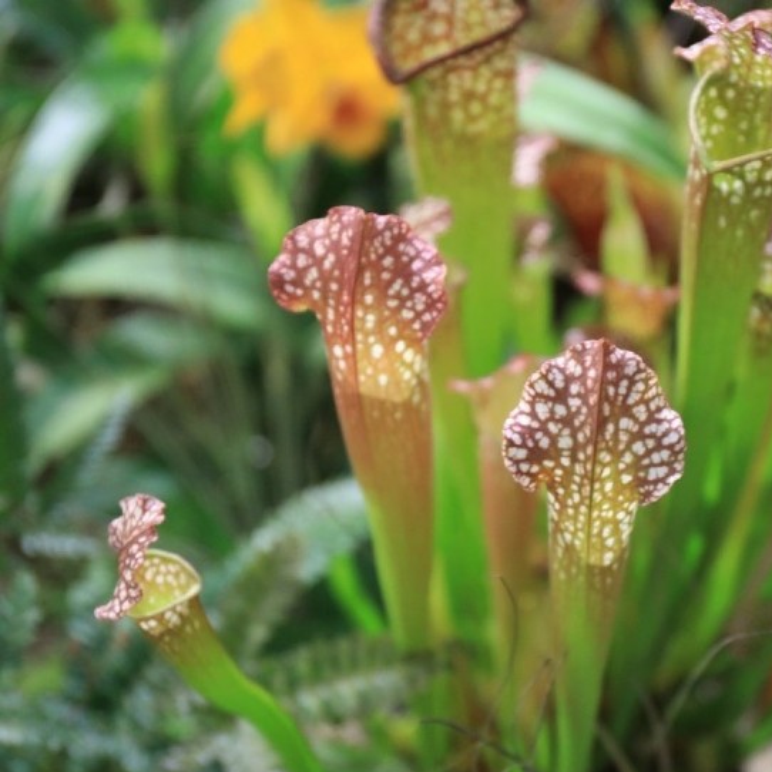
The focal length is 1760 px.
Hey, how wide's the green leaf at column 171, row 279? 3.8cm
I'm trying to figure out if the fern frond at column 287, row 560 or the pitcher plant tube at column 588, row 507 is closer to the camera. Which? the pitcher plant tube
